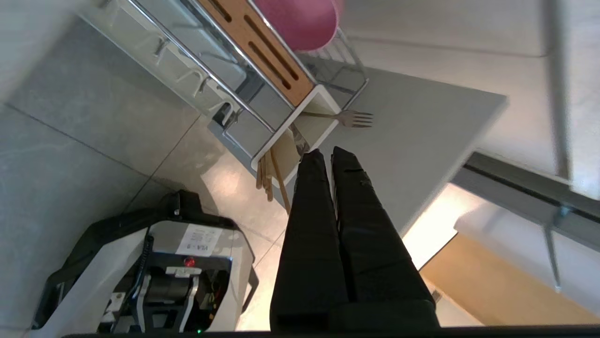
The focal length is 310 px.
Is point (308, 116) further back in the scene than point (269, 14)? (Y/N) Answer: Y
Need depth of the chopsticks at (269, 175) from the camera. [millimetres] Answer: Roughly 468mm from the viewpoint.
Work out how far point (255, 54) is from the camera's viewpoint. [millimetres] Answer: I'd estimate 381mm.
